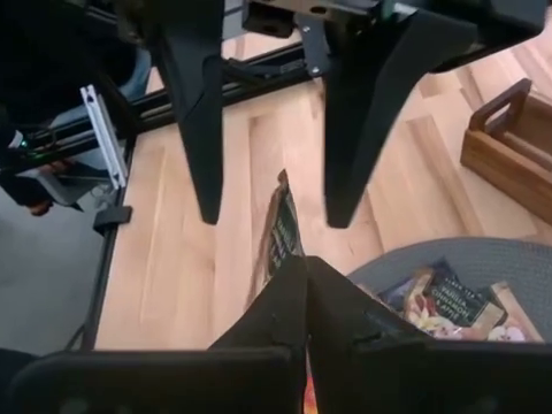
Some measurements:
> How far into the scene is the surface at (165,250), counting from the camera? No need to be exact. Tell me briefly.
About 46cm from the camera.
> How far into the scene is the surface at (186,376), counting from the camera? No need to be exact. Tell me briefly.
About 3cm from the camera.
> How far into the scene is the surface at (301,38), counting from the camera? No need to be exact. Tell me briefly.
About 57cm from the camera.
> How far into the scene is the surface at (2,273), counting from the camera? No need to be exact. Tell me briefly.
About 175cm from the camera.
> How far into the scene is the surface at (406,192), counting from the camera? No need to be exact. Tell me briefly.
About 40cm from the camera.
